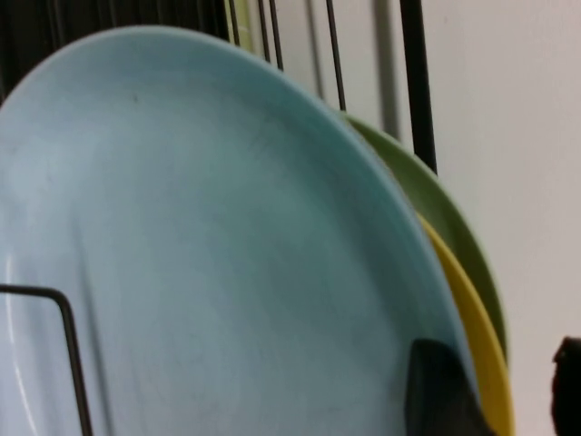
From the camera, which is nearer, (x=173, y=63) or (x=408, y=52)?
(x=173, y=63)

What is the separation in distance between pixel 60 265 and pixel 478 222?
194 mm

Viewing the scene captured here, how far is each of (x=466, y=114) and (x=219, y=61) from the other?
16.3 centimetres

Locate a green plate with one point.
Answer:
(454, 240)

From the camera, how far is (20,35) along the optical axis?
0.756ft

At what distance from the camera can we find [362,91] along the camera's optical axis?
299 mm

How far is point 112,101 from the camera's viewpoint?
0.161 metres

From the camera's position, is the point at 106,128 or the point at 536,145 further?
the point at 536,145

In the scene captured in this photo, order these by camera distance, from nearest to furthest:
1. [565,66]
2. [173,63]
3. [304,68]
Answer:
[173,63] → [565,66] → [304,68]

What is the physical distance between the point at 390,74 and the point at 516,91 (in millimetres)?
65

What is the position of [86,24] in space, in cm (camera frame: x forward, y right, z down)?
(25.4, -9.2, -9.4)

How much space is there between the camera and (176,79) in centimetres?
15.4

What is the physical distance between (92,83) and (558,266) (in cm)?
21.1

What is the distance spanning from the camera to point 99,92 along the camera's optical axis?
0.161m

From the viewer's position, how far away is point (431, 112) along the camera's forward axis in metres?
0.278

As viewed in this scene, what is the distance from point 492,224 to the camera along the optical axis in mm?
270

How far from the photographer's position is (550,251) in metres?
0.254

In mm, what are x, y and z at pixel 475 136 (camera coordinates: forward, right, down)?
(266, 89, -45)
